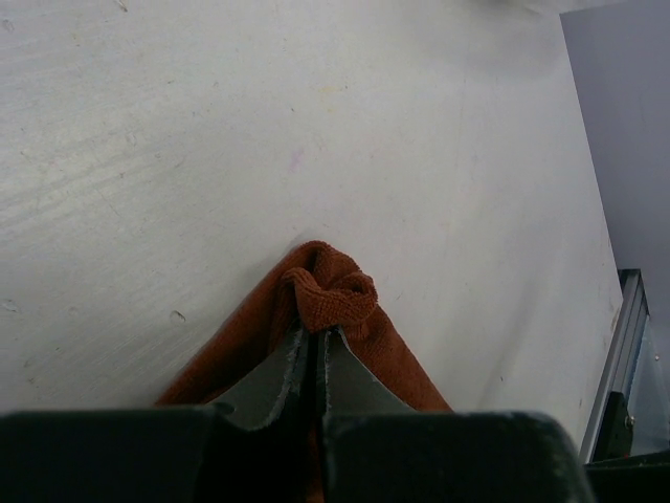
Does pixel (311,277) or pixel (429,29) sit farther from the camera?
Pixel (429,29).
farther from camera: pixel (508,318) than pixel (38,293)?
Yes.
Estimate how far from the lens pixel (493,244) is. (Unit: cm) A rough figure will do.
27 centimetres.
